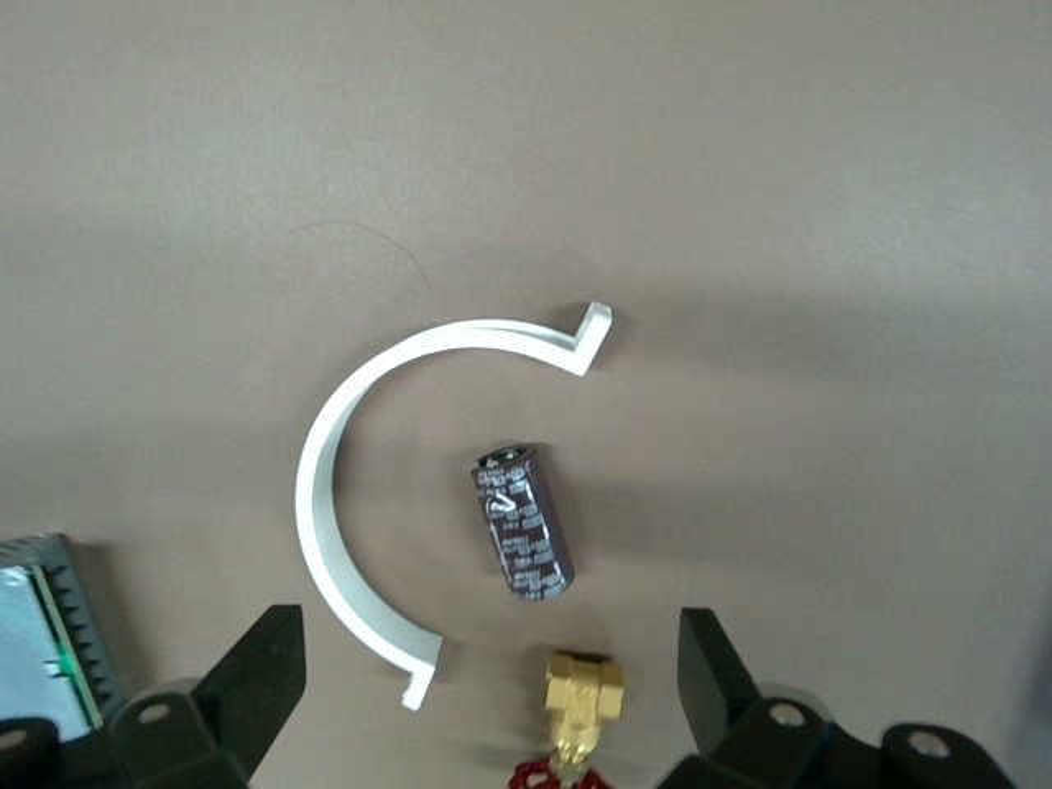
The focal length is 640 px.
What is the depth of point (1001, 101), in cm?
24.4
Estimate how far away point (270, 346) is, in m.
0.277
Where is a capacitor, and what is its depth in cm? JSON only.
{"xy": [521, 521], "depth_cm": 26.2}
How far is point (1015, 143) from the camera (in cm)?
24.7
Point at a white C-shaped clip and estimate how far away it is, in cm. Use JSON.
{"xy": [318, 512], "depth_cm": 27.7}
